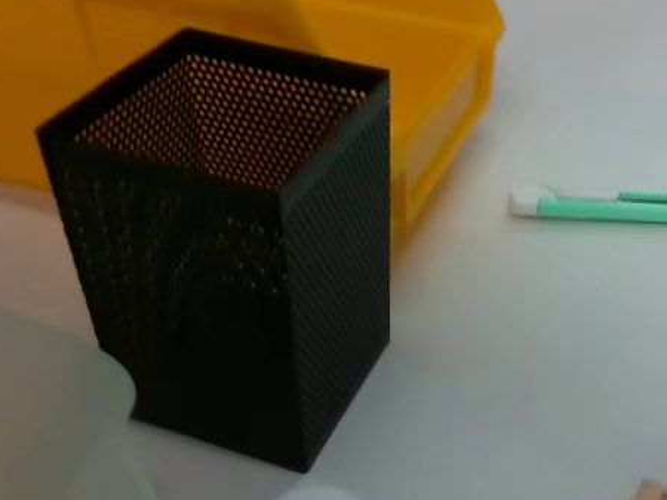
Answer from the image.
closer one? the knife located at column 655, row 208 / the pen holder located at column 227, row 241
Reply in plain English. When the knife located at column 655, row 208 and the pen holder located at column 227, row 241 are compared by distance to the camera, the closer is the pen holder.
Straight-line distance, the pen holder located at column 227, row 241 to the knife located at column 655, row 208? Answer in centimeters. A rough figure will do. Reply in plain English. The direct distance between the pen holder located at column 227, row 241 and the knife located at column 655, row 208 works out to 22 cm.
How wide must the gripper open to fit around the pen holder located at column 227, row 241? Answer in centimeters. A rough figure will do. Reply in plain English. The estimated width of the pen holder located at column 227, row 241 is 10 cm.
